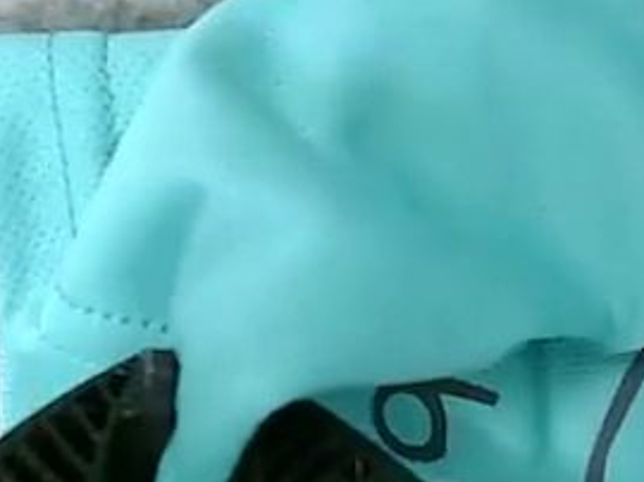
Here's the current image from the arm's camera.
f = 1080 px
Prompt: What distance is the surface at [571, 168] from the camera at (centimeters)?
Response: 13.0

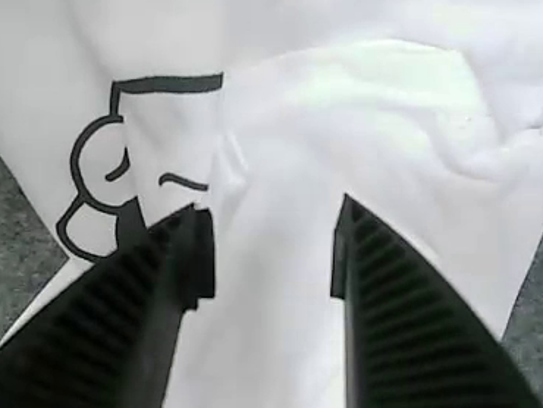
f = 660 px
Prompt: What distance is the surface at [28, 107] from the camera at (centimeters)?
Response: 17.4

